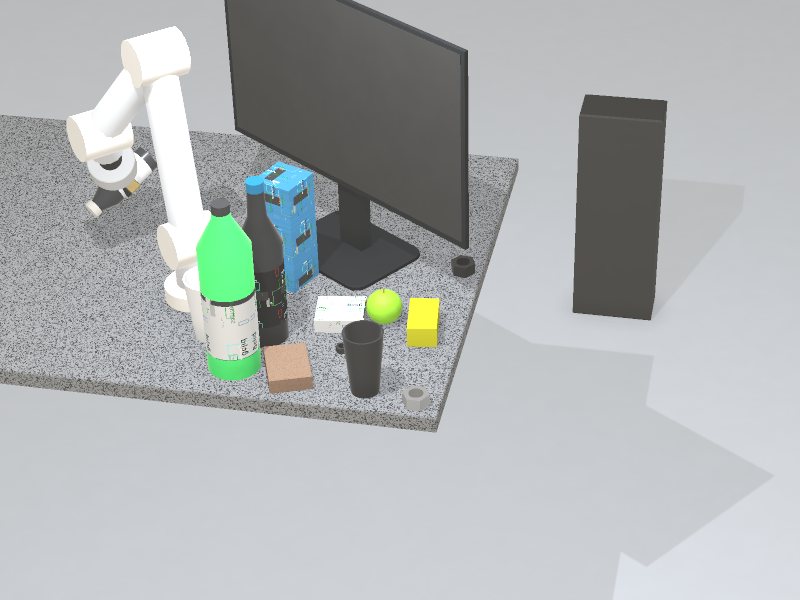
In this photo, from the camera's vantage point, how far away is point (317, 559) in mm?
4032

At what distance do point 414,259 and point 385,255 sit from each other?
0.052m

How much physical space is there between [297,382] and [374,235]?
0.462 meters

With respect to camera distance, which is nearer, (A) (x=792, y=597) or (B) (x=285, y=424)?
(A) (x=792, y=597)

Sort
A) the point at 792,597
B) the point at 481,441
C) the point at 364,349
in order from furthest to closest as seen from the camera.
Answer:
the point at 481,441 → the point at 792,597 → the point at 364,349

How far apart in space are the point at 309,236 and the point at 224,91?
2635mm

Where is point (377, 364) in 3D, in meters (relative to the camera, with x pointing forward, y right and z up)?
(2.978, -0.036, -0.102)

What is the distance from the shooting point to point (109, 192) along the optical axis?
3.387 meters

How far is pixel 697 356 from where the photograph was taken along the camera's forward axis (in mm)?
4603

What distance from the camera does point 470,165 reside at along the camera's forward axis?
3.610m

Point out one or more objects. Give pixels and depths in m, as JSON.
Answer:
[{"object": "nut", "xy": [416, 398], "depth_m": 2.974}, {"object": "box", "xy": [287, 368], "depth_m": 3.039}]

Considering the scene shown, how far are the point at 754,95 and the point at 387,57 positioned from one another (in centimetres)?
287.0

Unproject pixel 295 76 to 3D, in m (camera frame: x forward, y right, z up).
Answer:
(3.258, -0.181, 0.387)

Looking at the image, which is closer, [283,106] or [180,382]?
[180,382]

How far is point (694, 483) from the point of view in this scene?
13.807 ft

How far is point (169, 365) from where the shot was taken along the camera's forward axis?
3.098 metres

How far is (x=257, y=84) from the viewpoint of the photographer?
3.352m

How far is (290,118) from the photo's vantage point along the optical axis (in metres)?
3.321
